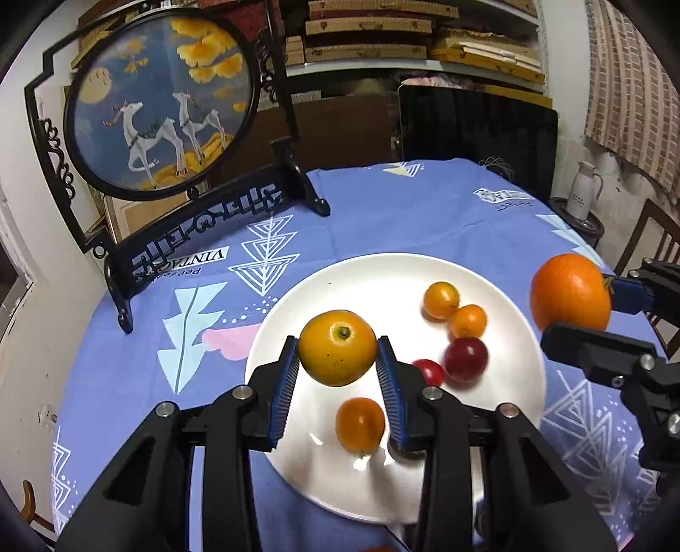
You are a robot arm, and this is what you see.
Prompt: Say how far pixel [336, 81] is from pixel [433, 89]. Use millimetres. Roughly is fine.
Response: 413 mm.

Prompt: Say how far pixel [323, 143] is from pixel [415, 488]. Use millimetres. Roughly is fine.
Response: 1142 mm.

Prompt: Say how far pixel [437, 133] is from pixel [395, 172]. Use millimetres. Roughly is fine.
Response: 633 mm.

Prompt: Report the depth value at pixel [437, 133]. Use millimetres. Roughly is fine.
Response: 937 mm.

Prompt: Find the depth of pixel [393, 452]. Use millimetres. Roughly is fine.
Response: 162 mm.

